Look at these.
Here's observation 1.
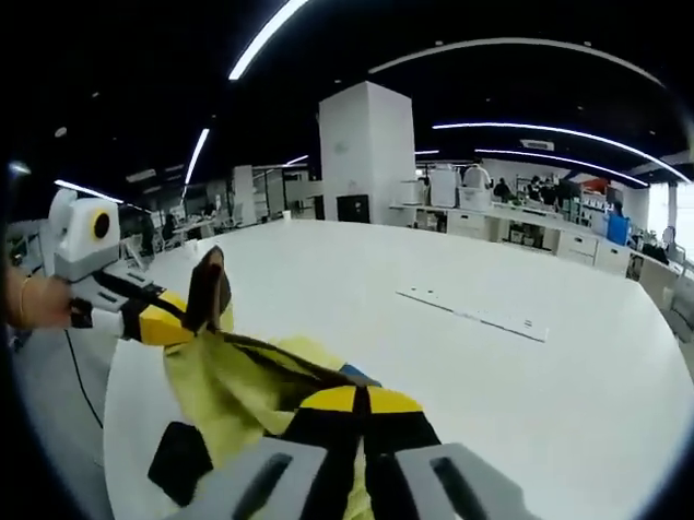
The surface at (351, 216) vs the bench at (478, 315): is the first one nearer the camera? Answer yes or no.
No
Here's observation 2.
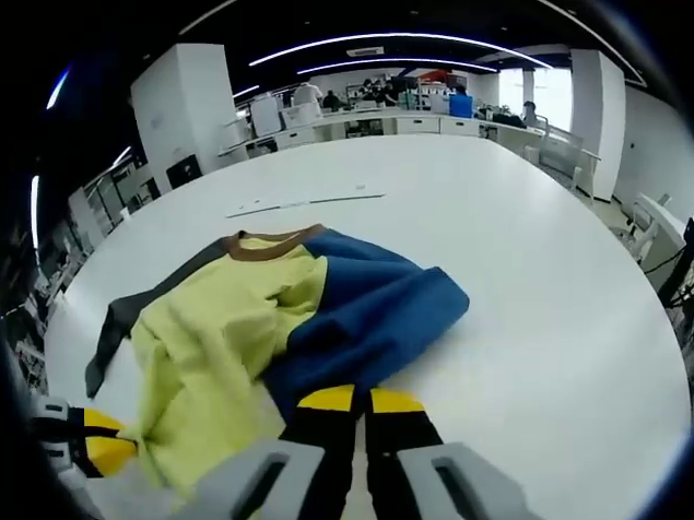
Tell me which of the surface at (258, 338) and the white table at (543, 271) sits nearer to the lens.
The surface at (258, 338)
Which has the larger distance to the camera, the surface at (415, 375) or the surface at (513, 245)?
The surface at (513, 245)
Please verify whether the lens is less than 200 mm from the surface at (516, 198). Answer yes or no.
No
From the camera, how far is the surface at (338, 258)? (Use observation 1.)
701 mm
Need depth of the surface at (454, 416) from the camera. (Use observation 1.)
168 mm
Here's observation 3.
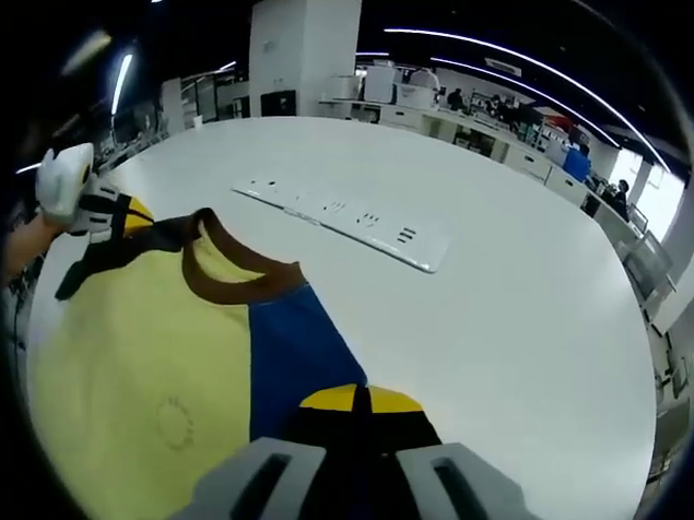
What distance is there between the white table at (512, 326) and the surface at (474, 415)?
88 mm
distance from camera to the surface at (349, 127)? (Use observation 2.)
4000 mm
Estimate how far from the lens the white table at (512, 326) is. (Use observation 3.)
150 mm
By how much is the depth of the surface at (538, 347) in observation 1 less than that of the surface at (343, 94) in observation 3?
1561 mm
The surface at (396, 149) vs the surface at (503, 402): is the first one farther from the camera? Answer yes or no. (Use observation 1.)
Yes
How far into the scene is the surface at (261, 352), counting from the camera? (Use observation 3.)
126 mm
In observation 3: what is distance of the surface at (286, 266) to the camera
181 mm
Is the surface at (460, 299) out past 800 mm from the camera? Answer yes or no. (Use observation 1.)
No
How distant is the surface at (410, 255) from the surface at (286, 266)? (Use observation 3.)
110 mm
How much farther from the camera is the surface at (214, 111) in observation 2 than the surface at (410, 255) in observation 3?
1719 mm
